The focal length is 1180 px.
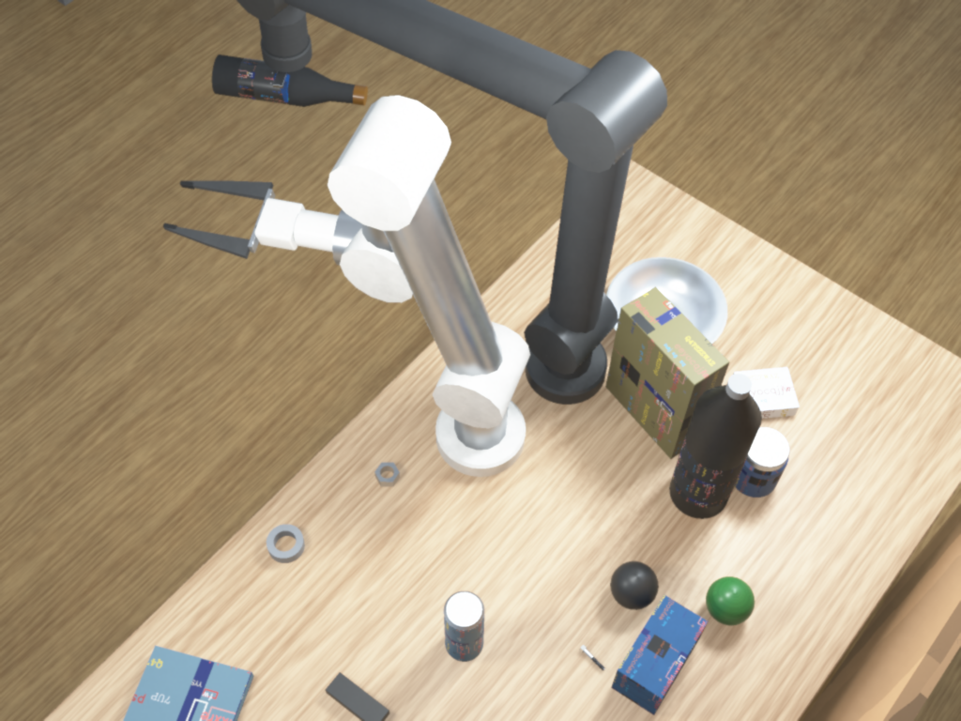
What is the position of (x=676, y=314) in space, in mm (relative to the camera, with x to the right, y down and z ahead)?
(275, -64, 1653)

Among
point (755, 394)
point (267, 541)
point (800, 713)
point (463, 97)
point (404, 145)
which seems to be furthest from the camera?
point (463, 97)

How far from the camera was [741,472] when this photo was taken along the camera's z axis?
1.705 m

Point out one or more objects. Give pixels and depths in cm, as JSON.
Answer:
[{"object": "nut", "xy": [388, 481], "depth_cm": 173.3}, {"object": "jar", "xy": [764, 464], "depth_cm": 166.3}]

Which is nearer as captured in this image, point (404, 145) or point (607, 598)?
point (404, 145)

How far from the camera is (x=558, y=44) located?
10.583 ft

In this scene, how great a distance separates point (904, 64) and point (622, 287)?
67.82 inches

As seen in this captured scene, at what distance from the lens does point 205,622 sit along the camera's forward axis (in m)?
1.633

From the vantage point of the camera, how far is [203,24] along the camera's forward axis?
10.671ft

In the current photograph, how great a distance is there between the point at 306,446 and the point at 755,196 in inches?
50.50

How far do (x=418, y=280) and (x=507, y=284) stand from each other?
531 millimetres

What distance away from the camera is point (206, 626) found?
163.0cm

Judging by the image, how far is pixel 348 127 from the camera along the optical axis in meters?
3.054

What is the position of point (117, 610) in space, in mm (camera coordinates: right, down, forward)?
(-725, 500, 2351)

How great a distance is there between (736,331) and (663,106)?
625 mm

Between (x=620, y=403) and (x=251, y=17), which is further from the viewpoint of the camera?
(x=251, y=17)

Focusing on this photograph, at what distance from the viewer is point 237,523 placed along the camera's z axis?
2455mm

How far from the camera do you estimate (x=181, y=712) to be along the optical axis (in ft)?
5.083
